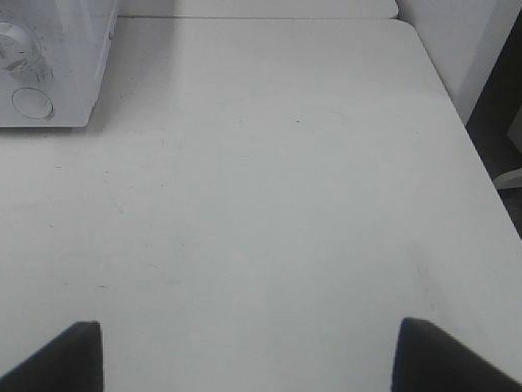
Operator: State the gripper-frame displacement from the fingertips to the microwave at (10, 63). Answer in meters.
Robot: left 0.194 m; up 0.045 m; forward 0.356 m
Operator: How far laterally do the gripper fingers have to travel to be aligned with the round button at (33, 104), in meters?
Robot: left 0.197 m
Operator: How far must the jaws travel forward to reach the level of the round button at (33, 104), in meters?
Robot: 0.397 m
Operator: Where does the round button at (33, 104) lie vertically with respect to the gripper's line of approach, according to the wrist camera, in meters?
Robot: up 0.005 m
